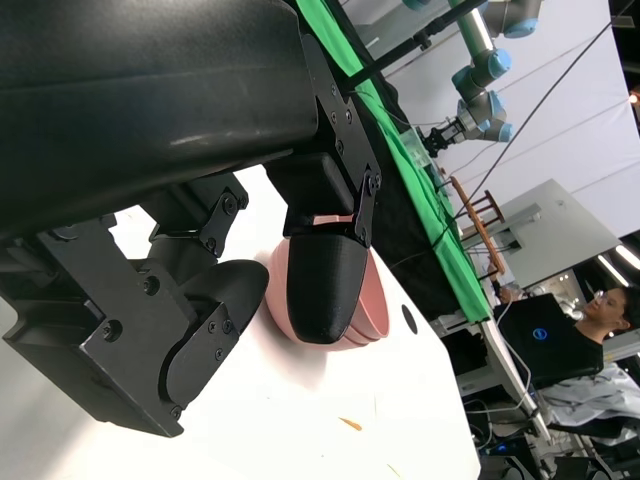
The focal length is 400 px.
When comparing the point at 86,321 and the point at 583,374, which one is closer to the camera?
the point at 86,321

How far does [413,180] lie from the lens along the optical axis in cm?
105.8

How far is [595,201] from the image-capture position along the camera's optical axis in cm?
231.0

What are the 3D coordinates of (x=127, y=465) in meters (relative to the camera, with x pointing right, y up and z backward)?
(-0.090, -0.103, -0.179)

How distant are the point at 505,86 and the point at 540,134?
34.0 cm

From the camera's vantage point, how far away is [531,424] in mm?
1462

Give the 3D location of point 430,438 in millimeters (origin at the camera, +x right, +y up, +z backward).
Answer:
(142, -269, -533)

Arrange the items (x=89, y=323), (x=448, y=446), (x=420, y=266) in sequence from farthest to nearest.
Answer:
(x=420, y=266) → (x=448, y=446) → (x=89, y=323)

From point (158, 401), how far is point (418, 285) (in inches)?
43.76

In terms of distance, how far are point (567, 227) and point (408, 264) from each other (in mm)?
835

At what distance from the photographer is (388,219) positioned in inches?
42.06

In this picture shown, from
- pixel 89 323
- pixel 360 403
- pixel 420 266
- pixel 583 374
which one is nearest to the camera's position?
pixel 89 323

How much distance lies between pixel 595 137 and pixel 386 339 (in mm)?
2215

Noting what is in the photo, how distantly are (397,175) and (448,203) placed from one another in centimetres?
63.2

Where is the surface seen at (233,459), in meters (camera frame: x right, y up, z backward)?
(-0.054, -0.129, -0.231)

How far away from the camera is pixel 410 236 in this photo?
1.083 metres

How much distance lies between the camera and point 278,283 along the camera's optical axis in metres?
0.300

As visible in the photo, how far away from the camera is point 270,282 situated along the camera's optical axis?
12.00 inches

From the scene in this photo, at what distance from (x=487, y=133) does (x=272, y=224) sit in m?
1.373

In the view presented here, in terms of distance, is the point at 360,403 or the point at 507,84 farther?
the point at 507,84

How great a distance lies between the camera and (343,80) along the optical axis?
0.929 m

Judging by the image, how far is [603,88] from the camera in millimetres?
2039

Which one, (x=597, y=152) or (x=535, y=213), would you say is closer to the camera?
(x=535, y=213)
